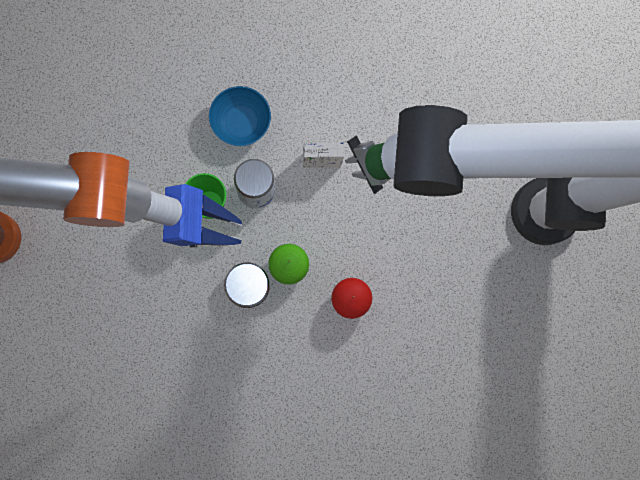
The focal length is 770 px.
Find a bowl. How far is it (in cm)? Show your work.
Location: (239, 116)
Edge pixels: (209, 116), (270, 116)
Size in the image = 270 - 209 = 61 px
True size ≈ 11.9 cm
Depth = focal length * true size / size in the image = 770 * 11.9 / 61 = 150.2 cm
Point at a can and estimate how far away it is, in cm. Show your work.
Location: (246, 285)
Edge pixels: (230, 269), (262, 301)
Size in the image = sqrt((262 - 230)^2 + (301 - 269)^2) = 45 px
True size ≈ 8.5 cm
Depth = focal length * true size / size in the image = 770 * 8.5 / 45 = 145.4 cm
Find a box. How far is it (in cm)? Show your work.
Location: (323, 154)
Edge pixels: (303, 155), (343, 155)
Size in the image = 343 - 303 = 40 px
True size ≈ 7.5 cm
Depth = focal length * true size / size in the image = 770 * 7.5 / 40 = 144.4 cm
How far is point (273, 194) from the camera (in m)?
1.477
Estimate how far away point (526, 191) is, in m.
1.493
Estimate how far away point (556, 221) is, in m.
1.324
